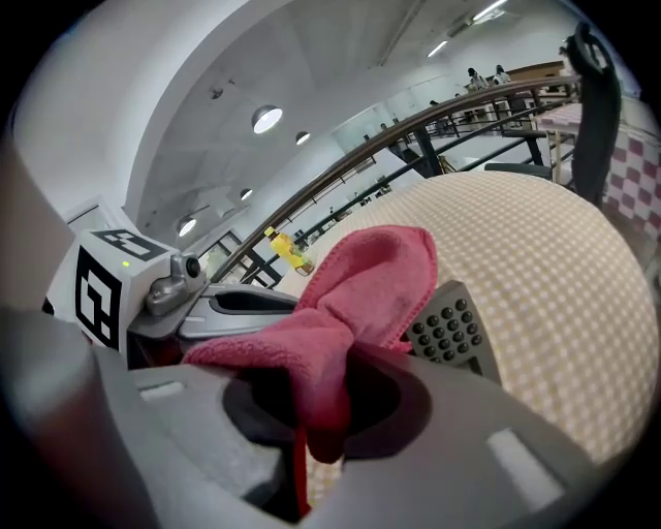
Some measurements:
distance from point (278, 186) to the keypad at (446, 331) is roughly 7.4m
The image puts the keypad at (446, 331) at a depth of 0.1m.
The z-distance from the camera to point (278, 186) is 6.2m.
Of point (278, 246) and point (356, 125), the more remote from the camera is point (356, 125).
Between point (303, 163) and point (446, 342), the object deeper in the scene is point (303, 163).
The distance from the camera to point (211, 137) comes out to 2.8m.
